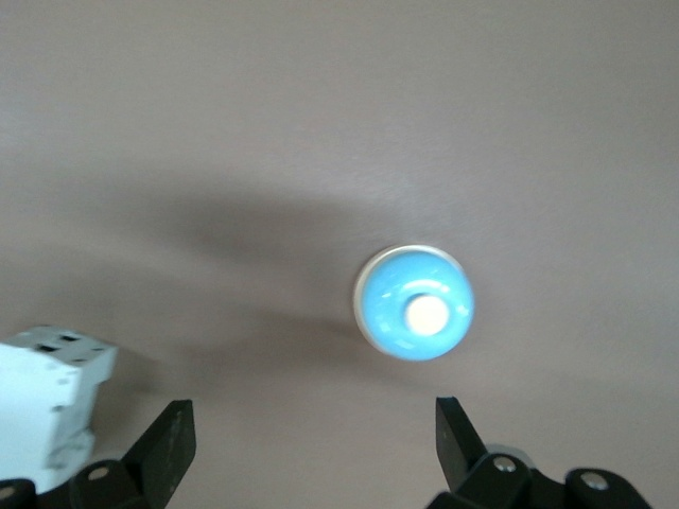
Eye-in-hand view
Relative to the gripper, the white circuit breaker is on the left.
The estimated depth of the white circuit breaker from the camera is 20.1 centimetres.
